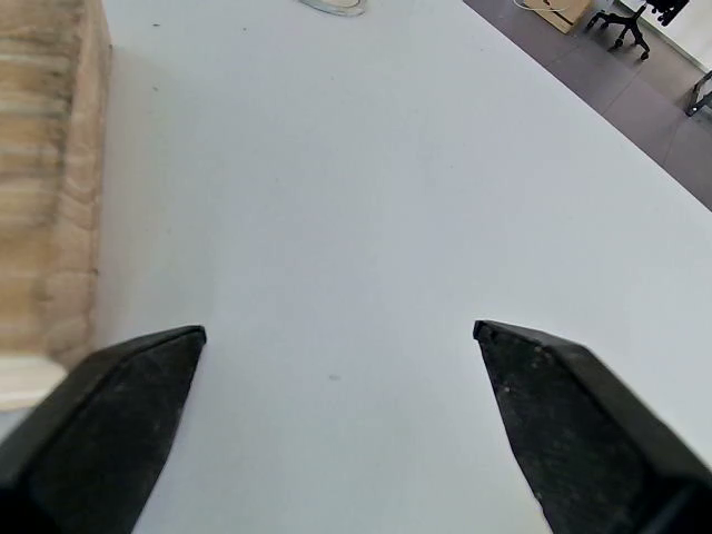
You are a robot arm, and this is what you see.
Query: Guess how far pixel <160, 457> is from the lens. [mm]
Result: 77
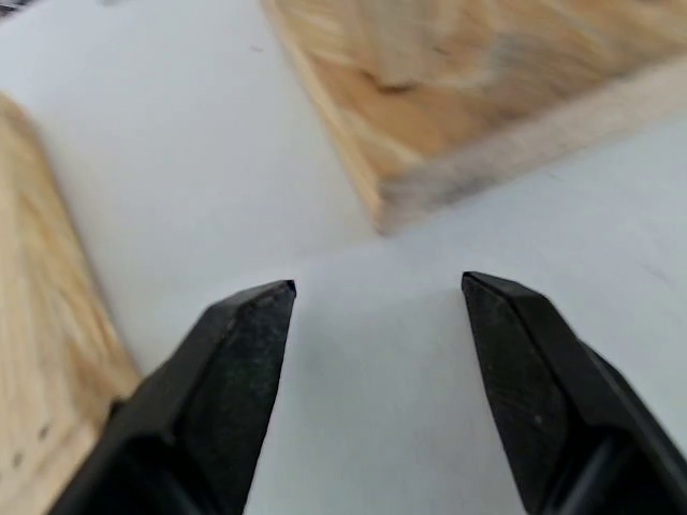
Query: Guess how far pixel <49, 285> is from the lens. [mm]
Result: 109
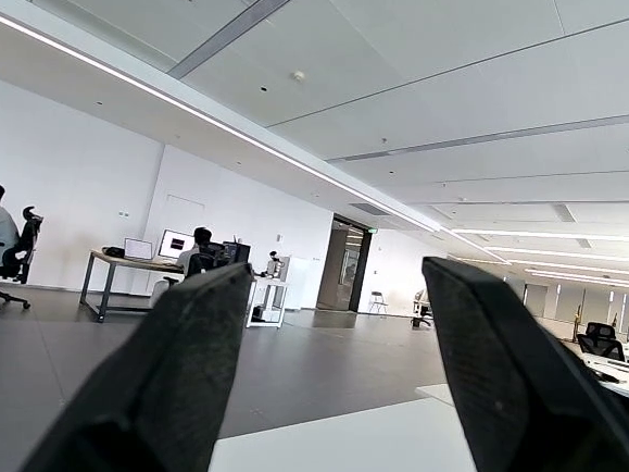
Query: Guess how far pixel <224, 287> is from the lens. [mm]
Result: 80
